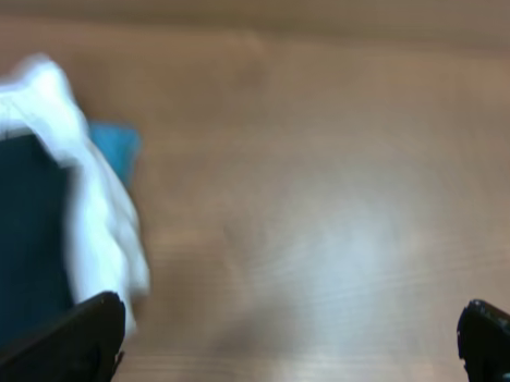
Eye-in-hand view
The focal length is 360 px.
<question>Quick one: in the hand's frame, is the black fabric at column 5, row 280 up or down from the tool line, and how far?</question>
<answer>8.2 cm down</answer>
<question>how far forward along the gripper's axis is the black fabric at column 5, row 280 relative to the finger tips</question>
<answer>Roughly 10.6 cm</answer>
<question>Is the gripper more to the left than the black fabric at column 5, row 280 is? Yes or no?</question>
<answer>No</answer>
